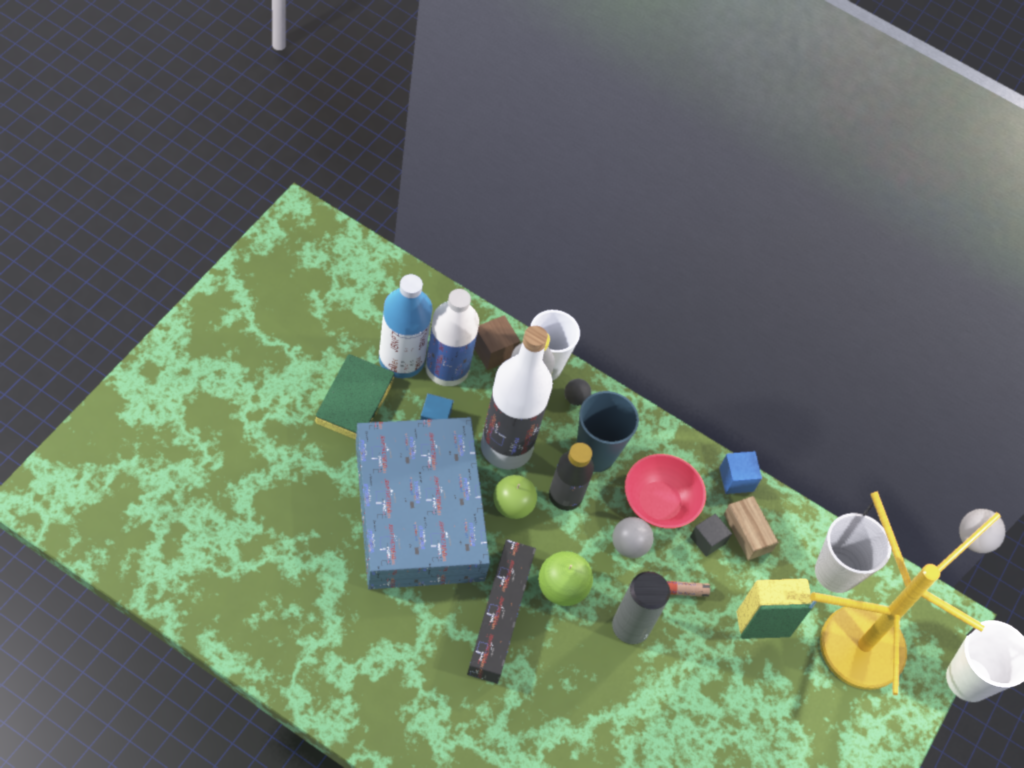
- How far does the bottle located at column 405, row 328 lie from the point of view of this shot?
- Estimated at 2.12 m.
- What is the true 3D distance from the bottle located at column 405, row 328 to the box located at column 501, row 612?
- Roughly 0.41 m in a straight line.
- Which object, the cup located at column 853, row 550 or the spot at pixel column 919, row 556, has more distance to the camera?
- The spot at pixel column 919, row 556 is further away.
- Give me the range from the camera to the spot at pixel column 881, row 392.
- The depth is 2.52 m.
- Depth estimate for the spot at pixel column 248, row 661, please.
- Around 1.99 m.
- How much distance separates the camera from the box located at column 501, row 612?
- Somewhere near 2.03 m.
